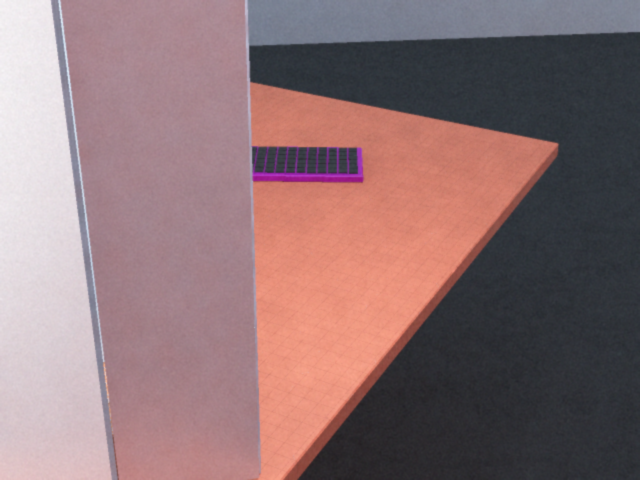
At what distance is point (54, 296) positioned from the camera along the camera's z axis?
931 millimetres

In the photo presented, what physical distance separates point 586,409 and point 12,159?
1.680 metres

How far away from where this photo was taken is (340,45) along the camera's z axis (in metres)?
4.541

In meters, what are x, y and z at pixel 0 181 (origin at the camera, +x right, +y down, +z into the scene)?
(-0.288, -0.053, 0.880)

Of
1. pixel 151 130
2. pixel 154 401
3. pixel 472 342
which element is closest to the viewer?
pixel 151 130

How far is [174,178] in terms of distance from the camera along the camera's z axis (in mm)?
894

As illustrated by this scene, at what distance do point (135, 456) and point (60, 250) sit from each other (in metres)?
0.260

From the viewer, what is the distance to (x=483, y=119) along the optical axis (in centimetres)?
375.3

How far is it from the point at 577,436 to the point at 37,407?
1445 mm

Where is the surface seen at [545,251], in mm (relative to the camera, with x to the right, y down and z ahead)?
(660, 34, 2858)

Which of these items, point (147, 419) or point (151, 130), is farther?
point (147, 419)

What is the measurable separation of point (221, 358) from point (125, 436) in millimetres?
133

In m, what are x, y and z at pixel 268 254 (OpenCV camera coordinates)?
(-0.081, 0.023, 1.532)

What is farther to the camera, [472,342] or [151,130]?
[472,342]

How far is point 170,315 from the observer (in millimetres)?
963

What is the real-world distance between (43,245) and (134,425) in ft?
0.745

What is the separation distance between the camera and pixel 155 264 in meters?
0.932

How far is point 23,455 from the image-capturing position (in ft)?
3.420

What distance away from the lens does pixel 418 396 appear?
88.96 inches

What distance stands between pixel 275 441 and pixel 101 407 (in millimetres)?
241

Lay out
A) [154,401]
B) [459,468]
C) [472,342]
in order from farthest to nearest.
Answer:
[472,342] > [459,468] > [154,401]

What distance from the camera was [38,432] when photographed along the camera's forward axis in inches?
40.23

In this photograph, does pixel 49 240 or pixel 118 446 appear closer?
pixel 49 240
